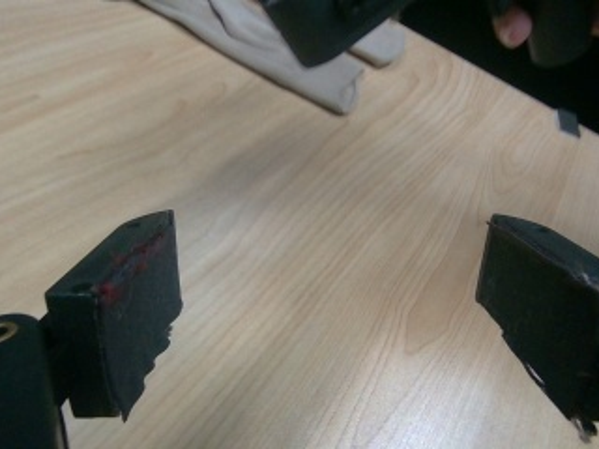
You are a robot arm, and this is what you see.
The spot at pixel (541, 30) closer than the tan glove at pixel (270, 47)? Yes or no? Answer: Yes.
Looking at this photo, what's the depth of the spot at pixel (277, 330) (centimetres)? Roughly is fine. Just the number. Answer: 21
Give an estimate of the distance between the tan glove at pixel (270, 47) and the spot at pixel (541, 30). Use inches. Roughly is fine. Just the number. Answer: 9
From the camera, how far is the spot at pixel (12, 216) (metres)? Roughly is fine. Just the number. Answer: 0.21
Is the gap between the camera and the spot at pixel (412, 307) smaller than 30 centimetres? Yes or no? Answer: Yes.
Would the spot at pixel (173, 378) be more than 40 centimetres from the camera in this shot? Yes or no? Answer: No.
